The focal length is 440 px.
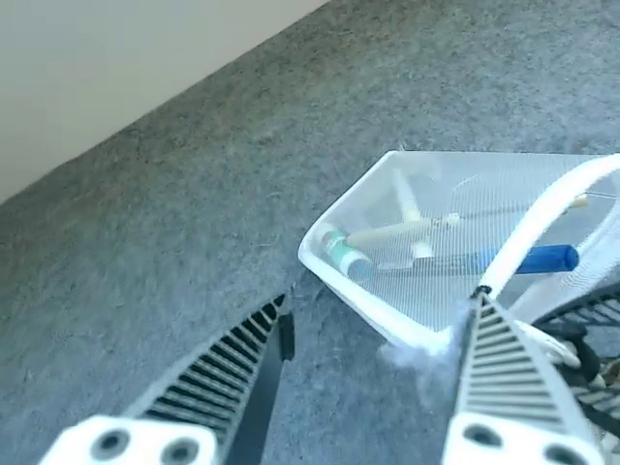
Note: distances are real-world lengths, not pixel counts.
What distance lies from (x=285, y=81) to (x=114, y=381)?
0.340 metres

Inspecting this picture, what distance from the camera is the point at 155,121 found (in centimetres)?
50.8

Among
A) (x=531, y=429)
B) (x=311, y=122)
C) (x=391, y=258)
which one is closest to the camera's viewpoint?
(x=531, y=429)

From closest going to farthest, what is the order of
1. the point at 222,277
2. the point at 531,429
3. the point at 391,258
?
the point at 531,429 → the point at 391,258 → the point at 222,277

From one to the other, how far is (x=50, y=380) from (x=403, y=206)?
13.13 inches

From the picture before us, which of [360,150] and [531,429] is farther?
[360,150]

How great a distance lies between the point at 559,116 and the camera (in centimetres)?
37.6

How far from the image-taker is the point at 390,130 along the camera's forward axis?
415 millimetres

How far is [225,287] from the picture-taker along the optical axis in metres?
0.376

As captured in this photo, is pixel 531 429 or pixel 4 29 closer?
pixel 531 429

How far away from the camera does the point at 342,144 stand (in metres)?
0.422

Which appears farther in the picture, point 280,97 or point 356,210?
point 280,97

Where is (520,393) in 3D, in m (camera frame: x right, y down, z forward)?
(0.040, 0.031, 0.085)

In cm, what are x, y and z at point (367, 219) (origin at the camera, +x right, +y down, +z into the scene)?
(4.9, -1.0, 37.0)

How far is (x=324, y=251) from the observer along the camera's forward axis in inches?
14.43

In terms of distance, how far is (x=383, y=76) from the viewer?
45.0 cm

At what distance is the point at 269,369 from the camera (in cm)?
10.9

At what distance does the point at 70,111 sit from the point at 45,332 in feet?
0.746

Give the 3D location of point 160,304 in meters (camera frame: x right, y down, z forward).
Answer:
(-0.131, 0.064, 0.384)

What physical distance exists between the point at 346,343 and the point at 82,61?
14.52 inches

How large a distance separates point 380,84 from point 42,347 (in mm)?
404

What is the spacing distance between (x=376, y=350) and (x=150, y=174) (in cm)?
30.0

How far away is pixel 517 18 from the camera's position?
0.441 m
